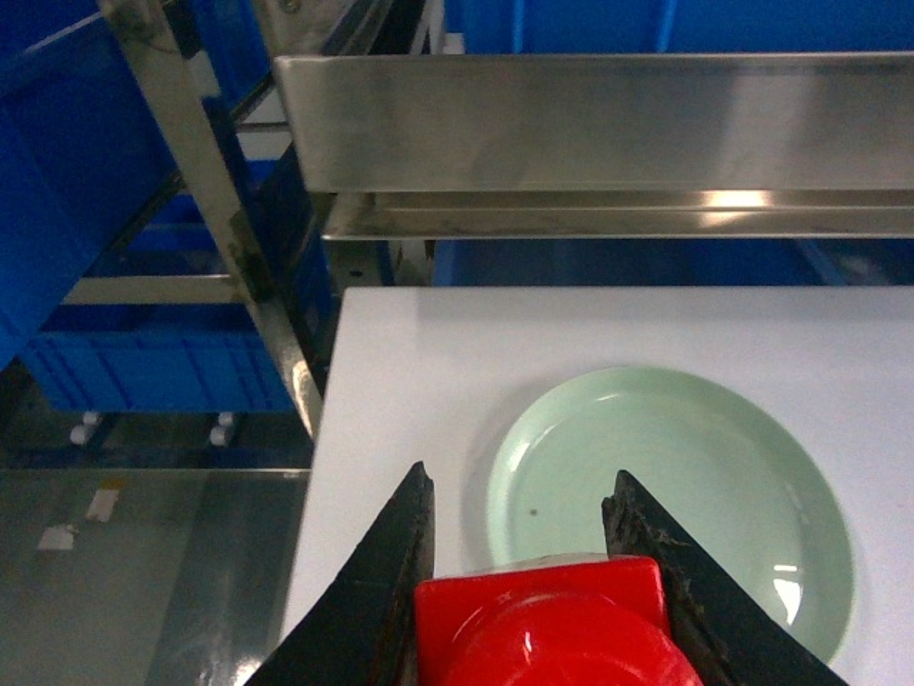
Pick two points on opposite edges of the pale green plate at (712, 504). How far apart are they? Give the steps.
Real size ~ 18.4 cm
Endpoints: (503, 443), (849, 544)
Size in the image = sqrt((849 - 503)**2 + (544 - 443)**2) = 360 px
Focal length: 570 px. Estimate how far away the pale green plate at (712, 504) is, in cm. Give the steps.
Distance = focal length * real size / size in the image = 570 * 18.4 / 360 = 29.1 cm
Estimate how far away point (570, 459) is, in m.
0.323
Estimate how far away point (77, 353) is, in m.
0.858
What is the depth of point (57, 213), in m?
0.499
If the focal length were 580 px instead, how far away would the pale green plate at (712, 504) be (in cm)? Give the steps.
Distance = focal length * real size / size in the image = 580 * 18.4 / 360 = 29.6 cm
